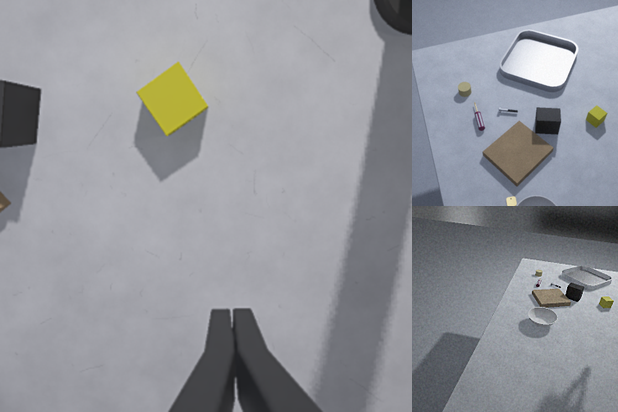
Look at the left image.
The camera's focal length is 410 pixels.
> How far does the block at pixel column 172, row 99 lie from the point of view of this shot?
353mm
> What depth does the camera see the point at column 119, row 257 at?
426mm
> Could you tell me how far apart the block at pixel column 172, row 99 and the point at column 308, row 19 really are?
150mm
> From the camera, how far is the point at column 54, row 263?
427mm
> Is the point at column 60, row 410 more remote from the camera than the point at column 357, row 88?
yep
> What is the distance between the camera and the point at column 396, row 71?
392mm
